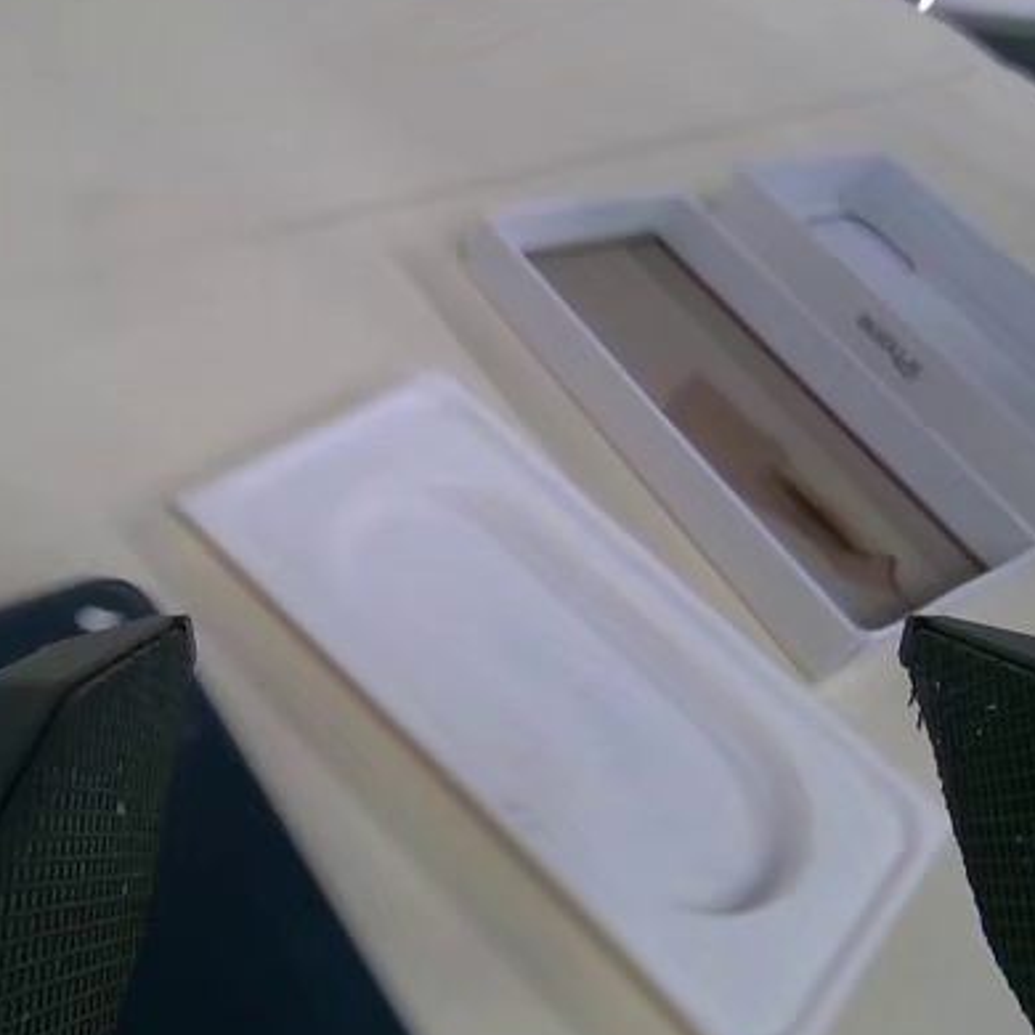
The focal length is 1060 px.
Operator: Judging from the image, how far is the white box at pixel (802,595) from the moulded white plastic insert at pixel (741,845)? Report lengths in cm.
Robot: 7.1 centimetres
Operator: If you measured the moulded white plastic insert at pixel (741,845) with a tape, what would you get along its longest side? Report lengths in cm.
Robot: 17.9 centimetres
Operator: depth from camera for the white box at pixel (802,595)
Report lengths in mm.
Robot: 270 millimetres
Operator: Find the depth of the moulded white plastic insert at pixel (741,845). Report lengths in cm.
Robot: 23.2 centimetres
